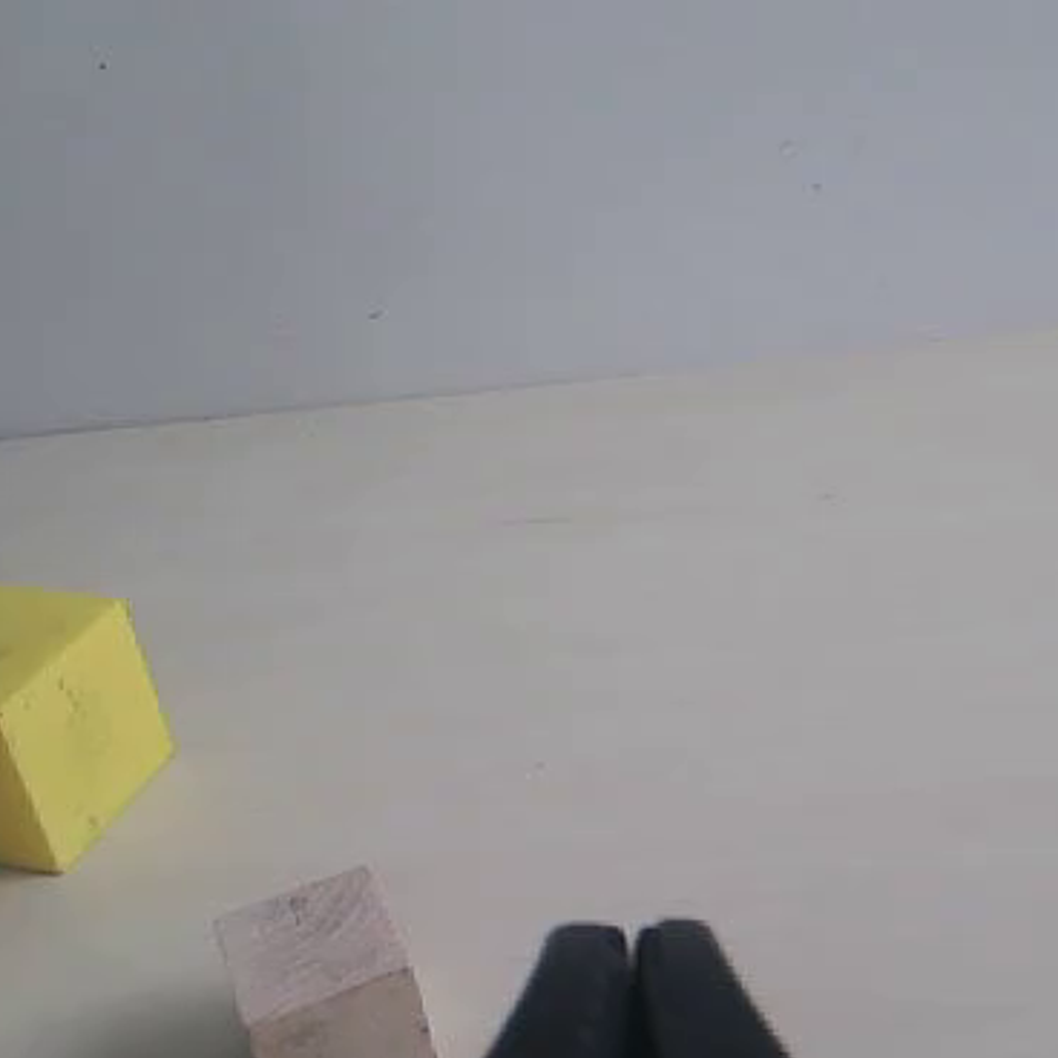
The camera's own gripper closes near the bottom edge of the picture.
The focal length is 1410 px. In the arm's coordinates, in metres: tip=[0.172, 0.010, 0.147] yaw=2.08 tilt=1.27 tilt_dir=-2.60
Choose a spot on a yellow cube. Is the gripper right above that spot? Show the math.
Yellow cube: pixel (4, 723)
Going straight down, the gripper lands: below the image
Offset right in the image ≈ -0.181 m
Offset up in the image ≈ 0.223 m
Image right, in the arm's axes = (cos(yaw), sin(yaw)) = (cos(2.08), sin(2.08)) = (-0.487, 0.873)
Image up, in the arm's axes = (-sin(yaw), cos(yaw)) = (-0.873, -0.487)
Move = offset right · image right + offset up · image up = -0.181 · (-0.487, 0.873) + 0.223 · (-0.873, -0.487) = (-0.107, -0.267) m
Target = tip + move = (0.172, 0.010) + (-0.107, -0.267) = (0.065, -0.257) m
Length of the move = √((-0.107)² + (-0.267)²) = 0.288 m
Lined up (within 0.02 m)? 0.288 ≥ 0.02, so no
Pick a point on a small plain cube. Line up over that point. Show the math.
Small plain cube: pixel (326, 1007)
Going straight down, the gripper lands: below the image
Offset right in the image ≈ -0.078 m
Offset up in the image ≈ 0.126 m
Image right, in the arm's axes = (cos(yaw), sin(yaw)) = (cos(2.08), sin(2.08)) = (-0.487, 0.873)
Image up, in the arm's axes = (-sin(yaw), cos(yaw)) = (-0.873, -0.487)
Move = offset right · image right + offset up · image up = -0.078 · (-0.487, 0.873) + 0.126 · (-0.873, -0.487) = (-0.072, -0.129) m
Target = tip + move = (0.172, 0.010) + (-0.072, -0.129) = (0.100, -0.119) m
Length of the move = √((-0.072)² + (-0.129)²) = 0.148 m
Lined up to begin with (within 0.02 m)? 0.148 ≥ 0.02, so no
